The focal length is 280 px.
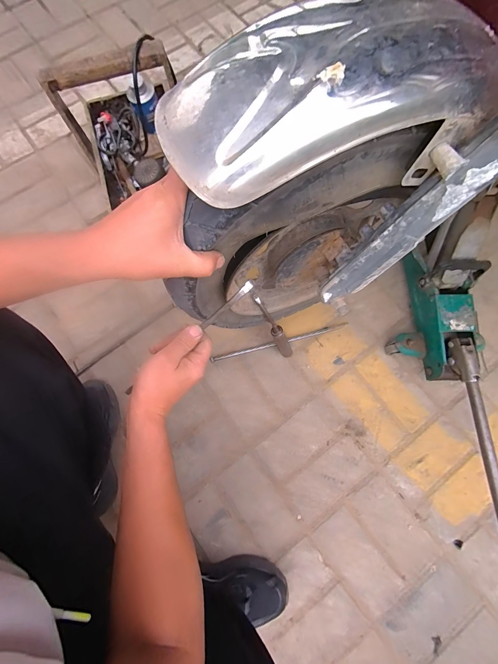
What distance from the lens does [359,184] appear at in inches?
9.65

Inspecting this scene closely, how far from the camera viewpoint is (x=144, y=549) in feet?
0.909

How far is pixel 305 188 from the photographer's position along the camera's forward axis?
0.231 meters

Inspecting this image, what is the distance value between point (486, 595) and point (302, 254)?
73.6 centimetres

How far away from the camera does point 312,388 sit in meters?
0.652

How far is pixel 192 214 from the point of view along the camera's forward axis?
0.250 metres

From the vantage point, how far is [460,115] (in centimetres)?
20.6

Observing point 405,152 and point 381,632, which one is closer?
point 405,152

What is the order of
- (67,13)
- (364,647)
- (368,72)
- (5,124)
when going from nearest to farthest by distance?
(368,72) → (364,647) → (5,124) → (67,13)

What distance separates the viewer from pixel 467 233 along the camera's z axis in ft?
1.675

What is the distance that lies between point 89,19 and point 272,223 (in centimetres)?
129.5

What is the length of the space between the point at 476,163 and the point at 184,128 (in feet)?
0.706

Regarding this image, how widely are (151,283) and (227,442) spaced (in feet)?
1.387

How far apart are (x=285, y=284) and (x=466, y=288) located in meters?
0.428

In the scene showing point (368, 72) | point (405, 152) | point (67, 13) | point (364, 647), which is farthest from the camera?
point (67, 13)

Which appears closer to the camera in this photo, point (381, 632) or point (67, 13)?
point (381, 632)

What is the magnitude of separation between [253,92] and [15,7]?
1.471 m

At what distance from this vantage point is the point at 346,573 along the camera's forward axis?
1.856ft

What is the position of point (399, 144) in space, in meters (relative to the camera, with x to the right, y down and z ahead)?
(0.124, -0.155, 0.236)

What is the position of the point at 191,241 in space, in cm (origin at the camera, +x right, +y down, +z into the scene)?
(-5.4, -8.4, 26.5)

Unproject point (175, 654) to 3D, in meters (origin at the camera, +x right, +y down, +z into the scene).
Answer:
(-0.060, 0.265, 0.234)

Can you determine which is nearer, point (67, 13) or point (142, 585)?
point (142, 585)

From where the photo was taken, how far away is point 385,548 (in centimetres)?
57.0
